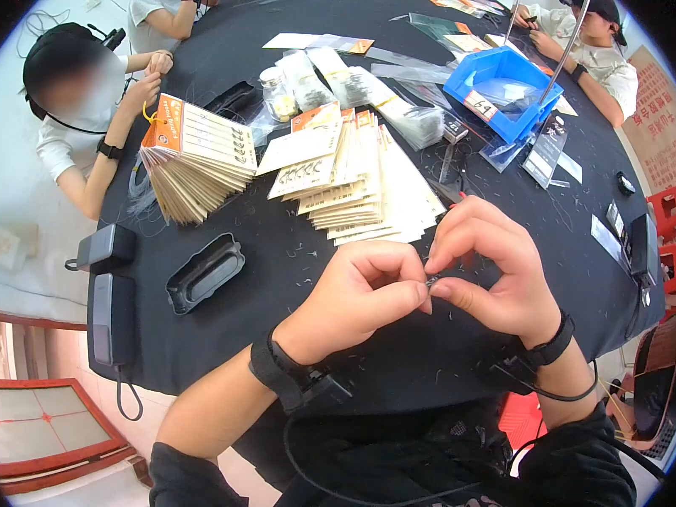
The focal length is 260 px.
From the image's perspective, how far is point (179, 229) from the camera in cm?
30.4

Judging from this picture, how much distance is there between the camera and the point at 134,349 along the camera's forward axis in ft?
0.865

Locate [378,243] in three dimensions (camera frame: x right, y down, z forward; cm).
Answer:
(2.8, -0.7, 18.3)

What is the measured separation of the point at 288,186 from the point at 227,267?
115 millimetres

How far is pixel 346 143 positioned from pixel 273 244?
0.139 metres

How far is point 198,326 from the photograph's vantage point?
10.64 inches

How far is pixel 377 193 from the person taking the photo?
0.244 metres

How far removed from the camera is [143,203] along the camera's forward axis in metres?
0.320

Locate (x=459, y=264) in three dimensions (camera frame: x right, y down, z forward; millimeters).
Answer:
(133, 11, 262)

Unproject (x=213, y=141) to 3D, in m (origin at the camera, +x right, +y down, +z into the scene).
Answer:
(-0.135, -0.127, 0.245)

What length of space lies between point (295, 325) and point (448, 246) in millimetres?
127

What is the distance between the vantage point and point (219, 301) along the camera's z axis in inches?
10.84

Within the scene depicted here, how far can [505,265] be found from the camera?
0.151 meters

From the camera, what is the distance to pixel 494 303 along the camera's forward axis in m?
0.158

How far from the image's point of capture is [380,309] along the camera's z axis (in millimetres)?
158

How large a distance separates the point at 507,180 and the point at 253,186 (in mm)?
330
